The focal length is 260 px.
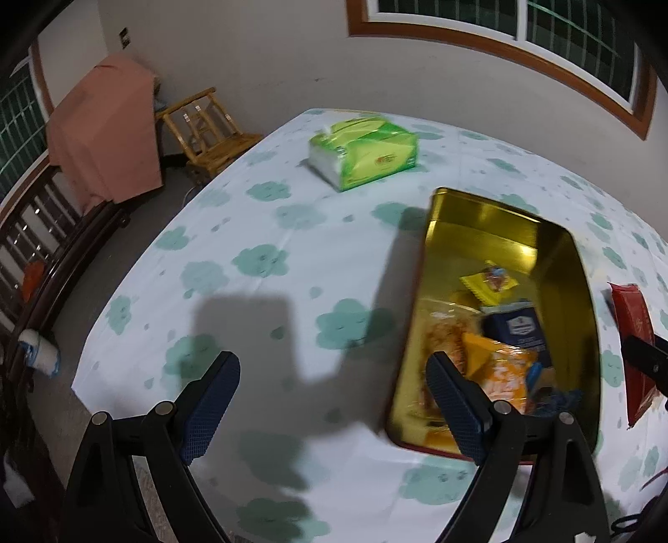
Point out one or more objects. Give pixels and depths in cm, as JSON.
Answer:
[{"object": "tablecloth", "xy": [250, 233], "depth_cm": 28.6}]

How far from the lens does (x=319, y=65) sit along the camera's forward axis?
90.4 cm

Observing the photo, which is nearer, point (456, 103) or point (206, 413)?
point (206, 413)

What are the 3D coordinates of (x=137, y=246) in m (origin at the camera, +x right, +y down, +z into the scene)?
(-1.243, -0.238, 1.275)

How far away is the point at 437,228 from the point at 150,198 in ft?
7.15

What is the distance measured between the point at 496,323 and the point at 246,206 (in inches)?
12.39

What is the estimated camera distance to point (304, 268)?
249 mm

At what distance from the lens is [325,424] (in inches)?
6.55

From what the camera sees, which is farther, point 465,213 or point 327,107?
point 327,107

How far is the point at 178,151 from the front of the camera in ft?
5.76

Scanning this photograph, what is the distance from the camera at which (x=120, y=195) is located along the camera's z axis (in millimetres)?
1248

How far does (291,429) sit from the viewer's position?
16.5cm

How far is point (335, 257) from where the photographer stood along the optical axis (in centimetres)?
25.3

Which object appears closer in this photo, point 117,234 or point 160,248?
point 160,248

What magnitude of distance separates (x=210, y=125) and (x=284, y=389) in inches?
60.96

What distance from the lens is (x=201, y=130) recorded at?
1145 mm

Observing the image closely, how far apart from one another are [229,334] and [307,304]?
0.251ft

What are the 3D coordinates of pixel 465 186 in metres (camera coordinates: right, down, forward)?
(0.188, -0.137, 0.311)
